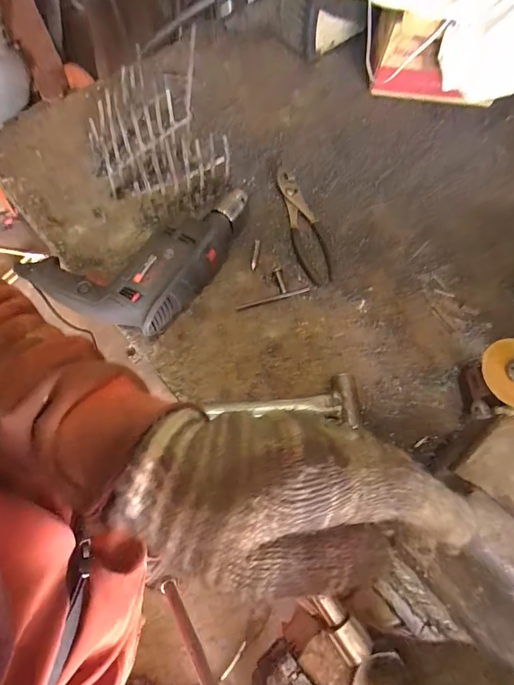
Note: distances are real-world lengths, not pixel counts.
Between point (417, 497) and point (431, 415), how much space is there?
0.350 m

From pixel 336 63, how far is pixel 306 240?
34.7 centimetres

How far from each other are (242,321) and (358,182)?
301mm

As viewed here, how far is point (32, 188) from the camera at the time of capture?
574mm

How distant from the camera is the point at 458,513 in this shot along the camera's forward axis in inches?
7.16

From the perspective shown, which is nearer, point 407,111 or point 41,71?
point 407,111

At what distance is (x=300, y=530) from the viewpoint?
169mm

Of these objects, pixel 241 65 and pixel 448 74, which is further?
pixel 241 65

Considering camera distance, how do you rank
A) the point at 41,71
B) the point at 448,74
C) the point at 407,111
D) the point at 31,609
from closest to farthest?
the point at 31,609, the point at 448,74, the point at 407,111, the point at 41,71

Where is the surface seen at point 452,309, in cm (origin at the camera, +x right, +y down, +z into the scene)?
(27.5, -4.6, 55.3)

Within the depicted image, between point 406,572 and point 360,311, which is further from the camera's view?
point 360,311

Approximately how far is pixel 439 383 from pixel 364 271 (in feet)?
0.615

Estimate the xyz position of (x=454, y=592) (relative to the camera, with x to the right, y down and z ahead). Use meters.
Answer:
(0.129, 0.163, 0.248)

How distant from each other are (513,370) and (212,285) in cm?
37.8

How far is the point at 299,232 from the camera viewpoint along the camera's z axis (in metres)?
0.577

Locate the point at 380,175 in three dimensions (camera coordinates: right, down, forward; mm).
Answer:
(194, -260, 621)

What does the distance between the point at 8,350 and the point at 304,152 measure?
0.542 meters

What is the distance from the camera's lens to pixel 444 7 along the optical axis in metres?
0.524

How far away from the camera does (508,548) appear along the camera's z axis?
0.273m

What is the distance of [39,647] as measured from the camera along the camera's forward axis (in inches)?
10.80

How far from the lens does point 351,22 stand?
25.56 inches

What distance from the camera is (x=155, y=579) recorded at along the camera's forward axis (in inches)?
42.97

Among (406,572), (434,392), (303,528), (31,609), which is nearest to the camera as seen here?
(303,528)
